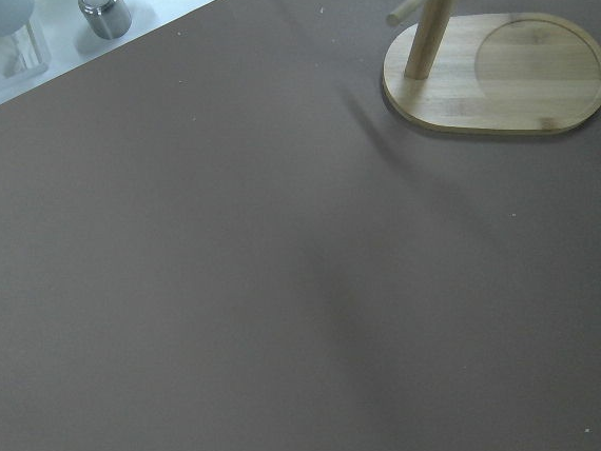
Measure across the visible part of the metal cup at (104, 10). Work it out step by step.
Physical size ≈ 5.6 cm
Edges: (86, 19), (123, 1)
Size in the image = √((123 − 86)² + (19 − 1)²) = 41 px
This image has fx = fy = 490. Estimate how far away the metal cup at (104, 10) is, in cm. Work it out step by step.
Depth = focal length × physical size / size in the image = 490 × 5.6 / 41 = 66.9 cm
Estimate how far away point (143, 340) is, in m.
0.45
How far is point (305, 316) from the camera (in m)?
0.44
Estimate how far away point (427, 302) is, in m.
0.44
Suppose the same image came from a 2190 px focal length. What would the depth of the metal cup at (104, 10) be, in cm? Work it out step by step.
Depth = focal length × physical size / size in the image = 2190 × 5.6 / 41 = 299.1 cm
